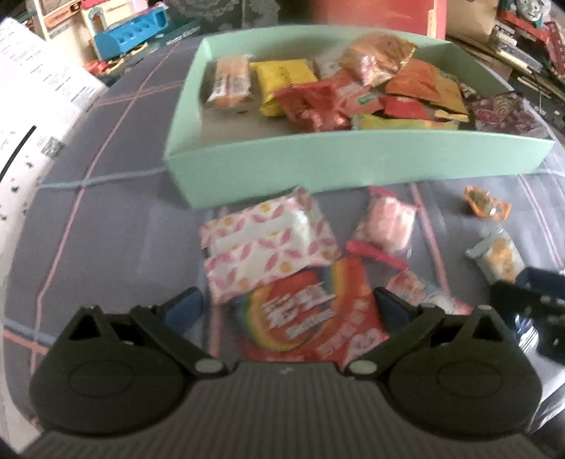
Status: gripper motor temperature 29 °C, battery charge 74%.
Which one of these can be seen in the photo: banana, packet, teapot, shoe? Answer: Packet
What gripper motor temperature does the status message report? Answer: 29 °C
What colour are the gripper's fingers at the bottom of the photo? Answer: Black
What's the depth of the rainbow candy packet at (311, 318) in this frame? A rough figure will do. Answer: 132 mm
Of the pink-patterned packet at (268, 244) and the surface at (265, 412), which lies nearer to the camera? Answer: the surface at (265, 412)
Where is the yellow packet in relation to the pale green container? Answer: The yellow packet is inside the pale green container.
